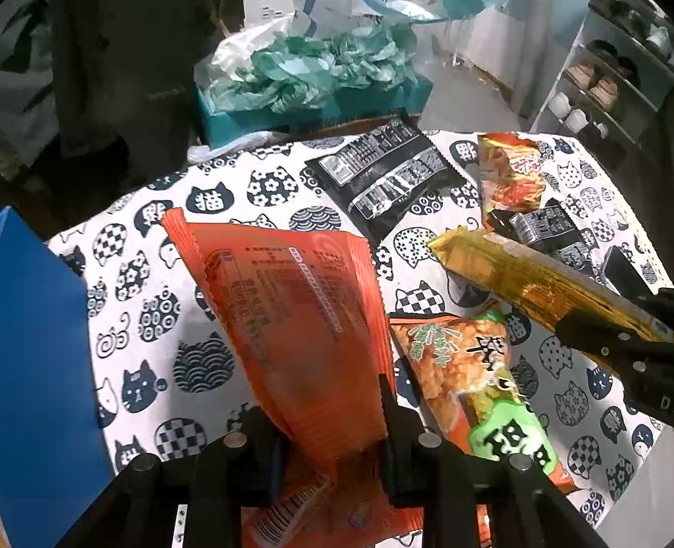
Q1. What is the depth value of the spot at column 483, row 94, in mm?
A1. 1197 mm or so.

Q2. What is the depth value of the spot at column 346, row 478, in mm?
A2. 78 mm or so.

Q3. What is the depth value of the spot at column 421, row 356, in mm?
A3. 175 mm or so.

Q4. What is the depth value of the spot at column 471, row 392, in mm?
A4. 145 mm or so.

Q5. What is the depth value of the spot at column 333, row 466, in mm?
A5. 76 mm or so.

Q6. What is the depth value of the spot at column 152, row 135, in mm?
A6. 281 mm or so.

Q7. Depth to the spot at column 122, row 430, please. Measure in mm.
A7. Somewhere near 150 mm.

